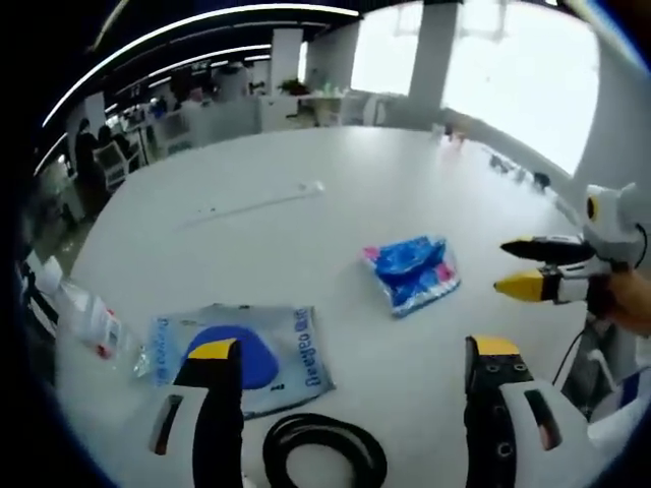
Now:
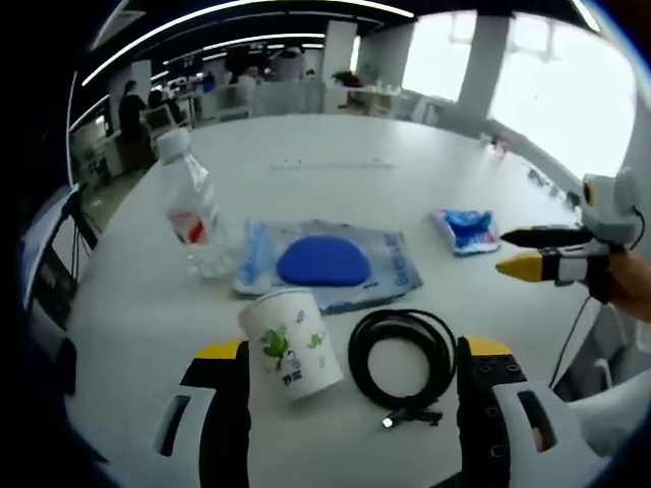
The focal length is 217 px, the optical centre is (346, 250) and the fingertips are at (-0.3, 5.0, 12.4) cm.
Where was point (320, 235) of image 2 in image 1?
[220, 325]
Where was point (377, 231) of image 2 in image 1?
[285, 308]
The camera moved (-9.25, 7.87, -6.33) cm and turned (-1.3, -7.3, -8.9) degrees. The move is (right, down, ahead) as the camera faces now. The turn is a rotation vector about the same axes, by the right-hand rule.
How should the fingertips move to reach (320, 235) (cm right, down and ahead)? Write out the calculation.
Match in image 1: (220, 325)
Lens distortion: too large to triangulate
Depth ≈ 28.9 cm
Right of the camera = (x - centre x) · depth / focal length = (320 - 346) · 28.9 / 217 = -3.5 cm
Down from the camera = (y - centre y) · depth / focal length = (235 - 250) · 28.9 / 217 = -2.0 cm
Offset = (right, down, depth) - fingertips = (-3.5, -2.0, 28.9) - (-0.3, 5.0, 12.4) = (-3.2, -7.0, 16.5) cm
Between the fingers? no
